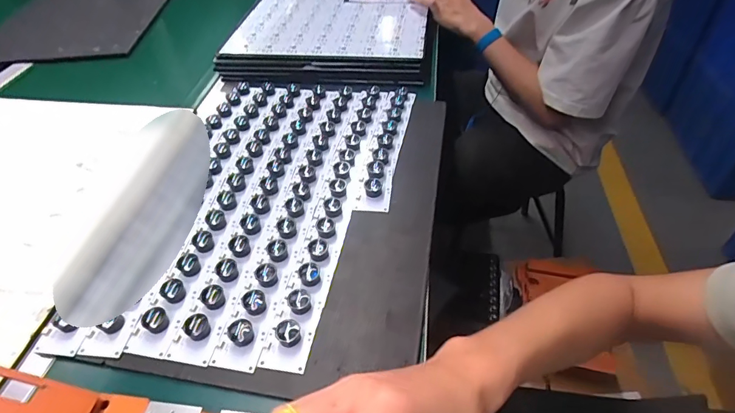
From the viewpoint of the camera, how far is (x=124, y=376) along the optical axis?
1.289 ft

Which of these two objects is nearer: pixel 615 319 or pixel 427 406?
pixel 427 406

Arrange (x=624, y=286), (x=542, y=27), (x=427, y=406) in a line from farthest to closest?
(x=542, y=27), (x=624, y=286), (x=427, y=406)

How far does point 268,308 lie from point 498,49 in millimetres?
645

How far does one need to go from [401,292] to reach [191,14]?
1624 mm

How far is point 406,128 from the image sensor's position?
64.4 cm

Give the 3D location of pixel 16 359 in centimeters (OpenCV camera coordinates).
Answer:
(-33.3, 14.5, 40.9)

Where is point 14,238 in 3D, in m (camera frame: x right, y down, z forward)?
(-0.417, 0.038, 0.510)

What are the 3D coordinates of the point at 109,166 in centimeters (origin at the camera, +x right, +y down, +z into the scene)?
(-34.9, -5.4, 58.3)

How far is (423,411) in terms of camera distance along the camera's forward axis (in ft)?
0.74

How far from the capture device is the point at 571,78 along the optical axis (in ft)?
2.34

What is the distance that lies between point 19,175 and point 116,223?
197 mm

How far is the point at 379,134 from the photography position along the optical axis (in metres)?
0.61

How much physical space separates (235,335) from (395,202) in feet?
0.81

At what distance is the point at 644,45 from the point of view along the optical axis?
0.71 metres

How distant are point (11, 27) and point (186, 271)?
0.98 metres

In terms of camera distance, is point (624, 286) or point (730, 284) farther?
point (624, 286)

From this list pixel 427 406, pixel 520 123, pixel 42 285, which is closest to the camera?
pixel 427 406

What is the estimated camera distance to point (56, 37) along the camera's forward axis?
100.1 centimetres

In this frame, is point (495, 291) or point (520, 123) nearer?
point (520, 123)

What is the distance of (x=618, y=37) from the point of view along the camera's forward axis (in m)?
0.67

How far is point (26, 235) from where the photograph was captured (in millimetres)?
511

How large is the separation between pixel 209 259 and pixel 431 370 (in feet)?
0.99
